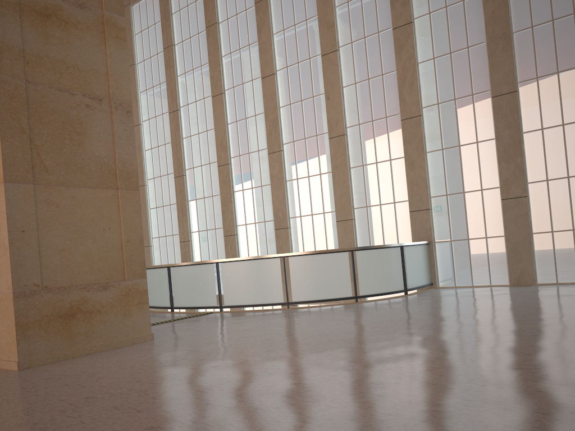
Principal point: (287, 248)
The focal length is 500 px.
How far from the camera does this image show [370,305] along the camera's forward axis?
14.7 meters

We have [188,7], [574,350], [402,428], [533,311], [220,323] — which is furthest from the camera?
[188,7]

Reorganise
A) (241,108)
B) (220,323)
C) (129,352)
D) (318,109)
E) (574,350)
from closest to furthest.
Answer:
1. (574,350)
2. (129,352)
3. (220,323)
4. (318,109)
5. (241,108)

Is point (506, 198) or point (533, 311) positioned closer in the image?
point (533, 311)

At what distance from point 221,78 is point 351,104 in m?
7.56

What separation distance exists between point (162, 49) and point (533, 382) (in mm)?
26688

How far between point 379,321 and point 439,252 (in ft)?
26.3

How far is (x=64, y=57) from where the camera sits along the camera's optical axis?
10.5m

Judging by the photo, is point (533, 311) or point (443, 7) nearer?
point (533, 311)

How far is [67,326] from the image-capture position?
32.9ft

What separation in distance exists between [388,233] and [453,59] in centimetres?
674

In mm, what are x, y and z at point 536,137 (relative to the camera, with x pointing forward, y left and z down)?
(16250, -8144, -3609)

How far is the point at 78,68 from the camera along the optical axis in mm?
10727

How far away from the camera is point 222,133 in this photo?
80.6 ft

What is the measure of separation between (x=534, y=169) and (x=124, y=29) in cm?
1309

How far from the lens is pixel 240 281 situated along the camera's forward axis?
16282mm

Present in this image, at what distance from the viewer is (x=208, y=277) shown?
55.2 ft

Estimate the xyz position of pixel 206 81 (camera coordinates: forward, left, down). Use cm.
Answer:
(2528, 413, -847)

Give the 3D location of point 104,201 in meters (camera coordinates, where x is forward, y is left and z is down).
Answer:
(10.97, 4.04, -1.02)

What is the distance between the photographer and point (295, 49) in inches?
861

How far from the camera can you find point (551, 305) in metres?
11.5

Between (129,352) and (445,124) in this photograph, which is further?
(445,124)

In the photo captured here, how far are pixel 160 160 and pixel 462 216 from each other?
1700 cm
